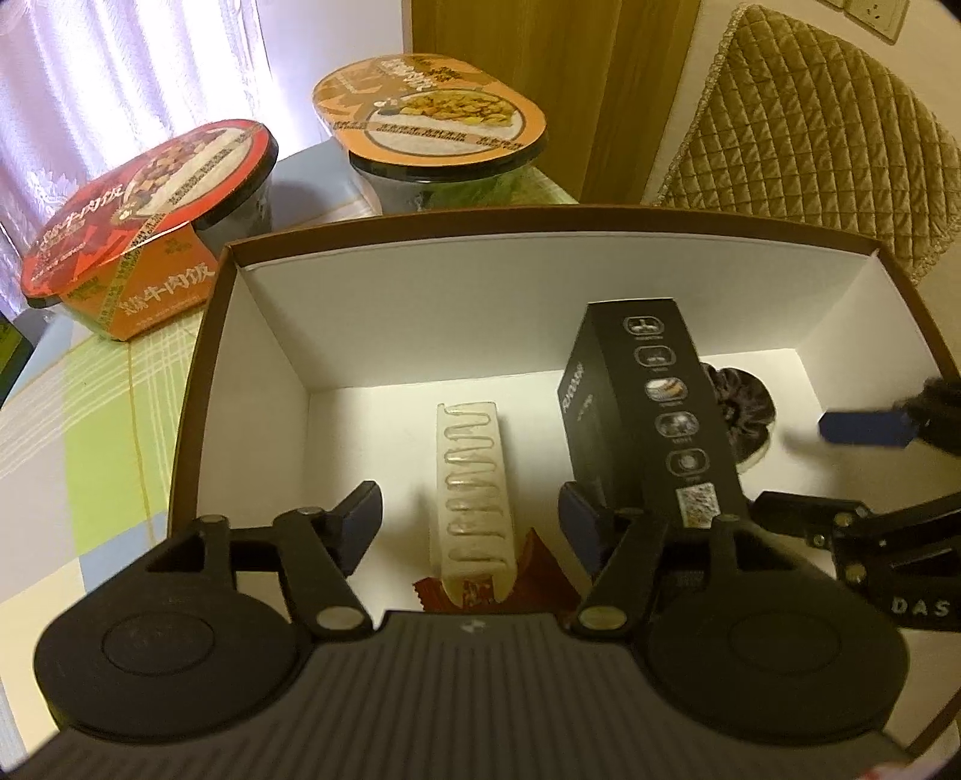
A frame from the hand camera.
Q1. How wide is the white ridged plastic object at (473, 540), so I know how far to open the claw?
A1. approximately 27 millimeters

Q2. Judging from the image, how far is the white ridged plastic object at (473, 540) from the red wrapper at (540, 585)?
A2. approximately 47 millimeters

